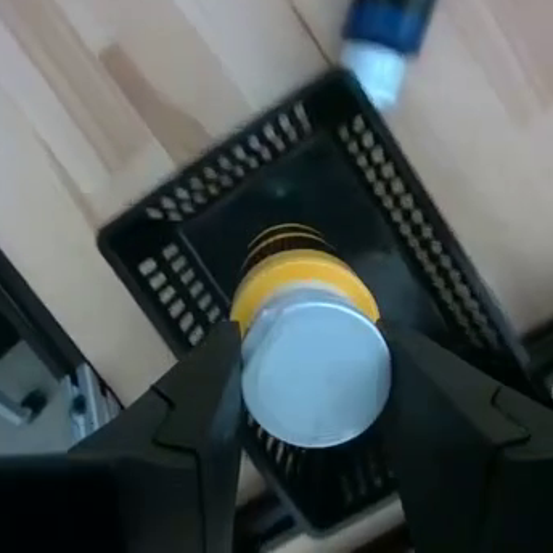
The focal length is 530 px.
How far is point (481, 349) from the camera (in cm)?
22.4
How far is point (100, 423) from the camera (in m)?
0.257
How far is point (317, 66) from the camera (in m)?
0.232
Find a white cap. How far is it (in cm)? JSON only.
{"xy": [375, 63], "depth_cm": 20.2}
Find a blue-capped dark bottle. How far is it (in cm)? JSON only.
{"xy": [381, 31], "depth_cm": 19.8}
